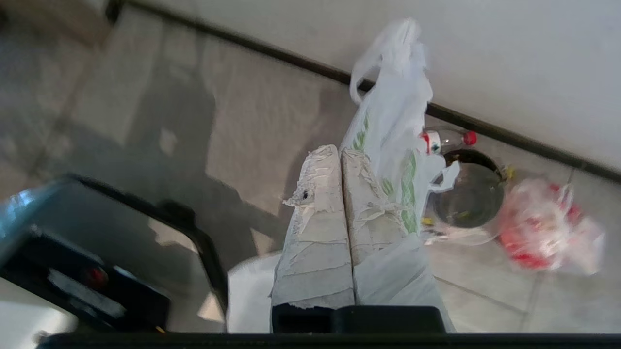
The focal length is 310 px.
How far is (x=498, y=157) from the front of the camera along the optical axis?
2.457ft

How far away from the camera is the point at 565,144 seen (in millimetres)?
680

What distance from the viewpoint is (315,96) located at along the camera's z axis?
780 millimetres

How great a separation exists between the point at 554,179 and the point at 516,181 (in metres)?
0.147

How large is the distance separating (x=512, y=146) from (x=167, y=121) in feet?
2.772

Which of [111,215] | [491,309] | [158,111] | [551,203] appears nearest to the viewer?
[111,215]

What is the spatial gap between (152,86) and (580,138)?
97.7cm

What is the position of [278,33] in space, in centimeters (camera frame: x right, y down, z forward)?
(-7.4, -31.7, 69.3)

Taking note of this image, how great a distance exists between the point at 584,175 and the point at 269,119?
76.6 centimetres

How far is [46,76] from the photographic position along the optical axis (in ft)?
2.616

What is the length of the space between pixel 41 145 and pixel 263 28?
2.051 feet

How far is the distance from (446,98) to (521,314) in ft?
1.694

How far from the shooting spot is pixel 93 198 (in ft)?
1.699

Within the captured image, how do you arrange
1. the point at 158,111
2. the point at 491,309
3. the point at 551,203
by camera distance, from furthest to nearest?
the point at 158,111 → the point at 491,309 → the point at 551,203

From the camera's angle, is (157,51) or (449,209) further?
(157,51)

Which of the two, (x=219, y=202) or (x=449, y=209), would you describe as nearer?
(x=449, y=209)

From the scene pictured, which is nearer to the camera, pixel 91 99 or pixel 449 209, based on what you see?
pixel 449 209

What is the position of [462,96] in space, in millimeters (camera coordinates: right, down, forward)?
(315, -168, 654)

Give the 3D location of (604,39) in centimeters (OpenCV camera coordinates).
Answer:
(36.8, -17.1, 39.1)

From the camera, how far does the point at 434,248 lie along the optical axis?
726mm

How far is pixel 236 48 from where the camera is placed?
80.0 cm

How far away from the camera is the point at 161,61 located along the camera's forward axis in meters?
0.800

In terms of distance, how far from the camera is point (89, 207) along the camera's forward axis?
20.55 inches
